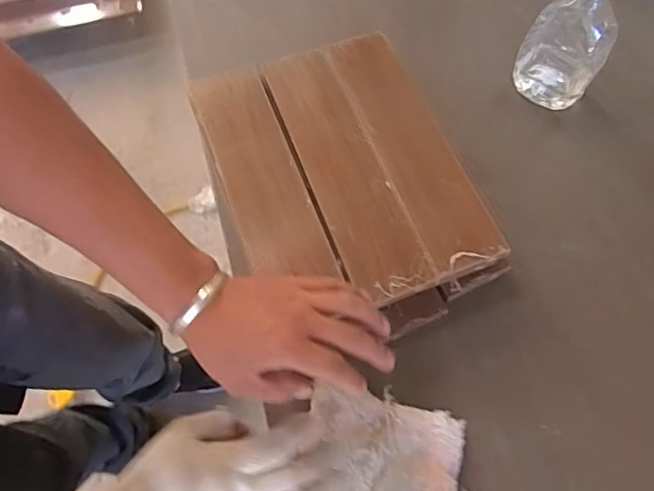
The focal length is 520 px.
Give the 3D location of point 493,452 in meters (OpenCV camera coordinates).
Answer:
(0.164, 0.198, 0.526)

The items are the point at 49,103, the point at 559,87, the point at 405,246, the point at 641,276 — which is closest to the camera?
the point at 49,103

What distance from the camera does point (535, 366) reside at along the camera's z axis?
56.0 centimetres

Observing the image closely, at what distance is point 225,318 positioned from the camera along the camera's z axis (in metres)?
0.409

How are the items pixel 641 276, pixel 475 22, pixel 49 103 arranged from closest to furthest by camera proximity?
pixel 49 103 < pixel 641 276 < pixel 475 22

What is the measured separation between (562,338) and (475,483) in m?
0.179

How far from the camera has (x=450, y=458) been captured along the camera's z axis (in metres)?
0.501

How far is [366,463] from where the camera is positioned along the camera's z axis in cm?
50.7

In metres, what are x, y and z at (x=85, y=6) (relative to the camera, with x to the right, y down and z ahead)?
(-0.682, -0.679, 1.415)

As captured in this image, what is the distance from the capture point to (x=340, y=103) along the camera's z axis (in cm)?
59.9

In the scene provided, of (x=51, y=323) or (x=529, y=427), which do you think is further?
(x=51, y=323)

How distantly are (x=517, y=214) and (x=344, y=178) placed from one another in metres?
0.216

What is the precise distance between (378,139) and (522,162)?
193mm

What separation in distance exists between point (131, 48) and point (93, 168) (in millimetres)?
1299

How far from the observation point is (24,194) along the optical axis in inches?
15.00

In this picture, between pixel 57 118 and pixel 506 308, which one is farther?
pixel 506 308

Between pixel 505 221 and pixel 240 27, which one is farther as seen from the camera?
pixel 240 27

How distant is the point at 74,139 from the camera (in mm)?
383

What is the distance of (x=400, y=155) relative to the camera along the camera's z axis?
0.570 meters

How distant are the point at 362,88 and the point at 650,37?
44.0 cm

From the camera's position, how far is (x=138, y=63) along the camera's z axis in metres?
1.488

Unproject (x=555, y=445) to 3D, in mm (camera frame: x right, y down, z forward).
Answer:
(225, 193, 525)

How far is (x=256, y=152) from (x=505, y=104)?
1.140ft
